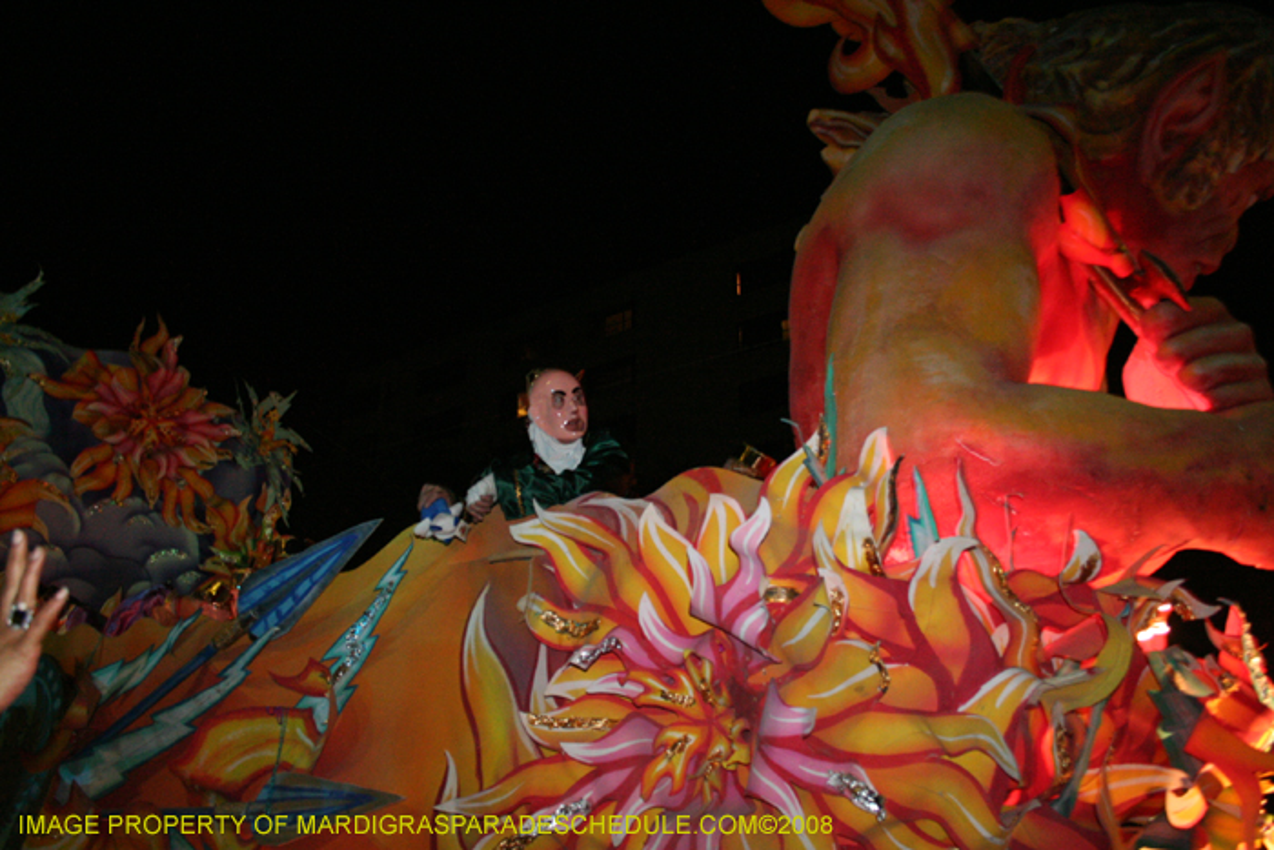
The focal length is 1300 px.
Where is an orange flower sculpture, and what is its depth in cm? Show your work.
Pixel: (146, 428)
Edges: (93, 352), (208, 528)
Apparent size = √((208 − 93)² + (528 − 352)²) = 210 px
Real size ≈ 80.0 cm
Depth = focal length × real size / apparent size = 1300 × 80.0 / 210 = 495.2 cm
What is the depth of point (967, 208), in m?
4.43
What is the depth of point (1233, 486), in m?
4.01
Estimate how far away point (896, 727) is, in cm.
345.4
